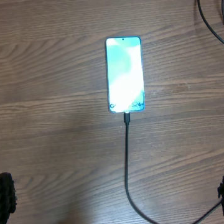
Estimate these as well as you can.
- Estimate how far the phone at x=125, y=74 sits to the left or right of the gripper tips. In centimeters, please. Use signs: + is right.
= 3.0
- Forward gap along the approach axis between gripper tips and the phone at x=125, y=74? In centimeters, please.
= 34.6
